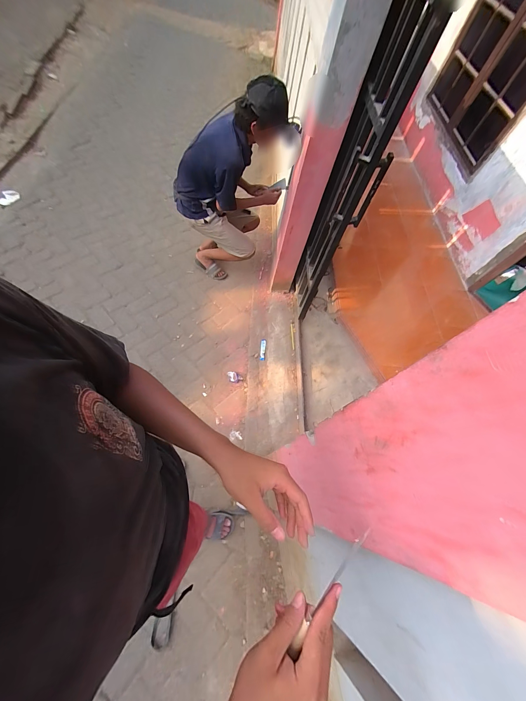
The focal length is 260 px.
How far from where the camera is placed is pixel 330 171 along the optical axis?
135.3 centimetres

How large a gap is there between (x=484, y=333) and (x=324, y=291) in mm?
1883

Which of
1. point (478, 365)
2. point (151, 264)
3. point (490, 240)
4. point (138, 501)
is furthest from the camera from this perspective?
point (490, 240)

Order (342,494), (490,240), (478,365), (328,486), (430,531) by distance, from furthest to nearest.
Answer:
(490,240)
(328,486)
(342,494)
(430,531)
(478,365)

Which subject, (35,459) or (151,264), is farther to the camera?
(151,264)

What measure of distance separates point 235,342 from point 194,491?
3.032 feet

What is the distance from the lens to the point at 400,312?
92.50 inches

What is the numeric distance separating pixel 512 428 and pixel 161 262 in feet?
6.628

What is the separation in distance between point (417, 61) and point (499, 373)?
3.383ft

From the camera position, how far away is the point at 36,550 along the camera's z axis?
17.5 cm

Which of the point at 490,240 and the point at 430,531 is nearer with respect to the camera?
the point at 430,531

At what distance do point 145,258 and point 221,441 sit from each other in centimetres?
181.9

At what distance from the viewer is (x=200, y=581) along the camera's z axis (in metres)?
1.237

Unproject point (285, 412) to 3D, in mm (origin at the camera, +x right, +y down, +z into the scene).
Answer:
(138, 383, 1614)

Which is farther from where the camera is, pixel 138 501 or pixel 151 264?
pixel 151 264

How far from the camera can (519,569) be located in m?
0.236

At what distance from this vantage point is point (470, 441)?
0.892 feet

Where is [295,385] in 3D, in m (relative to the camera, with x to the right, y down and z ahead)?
(0.212, 0.228, 1.705)

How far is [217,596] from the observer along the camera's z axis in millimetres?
1204

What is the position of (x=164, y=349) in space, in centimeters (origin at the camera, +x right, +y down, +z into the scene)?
(-62.7, -0.9, 167.2)

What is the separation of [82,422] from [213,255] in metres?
1.741

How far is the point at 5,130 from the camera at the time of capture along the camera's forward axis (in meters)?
1.841

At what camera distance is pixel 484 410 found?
25.5 cm
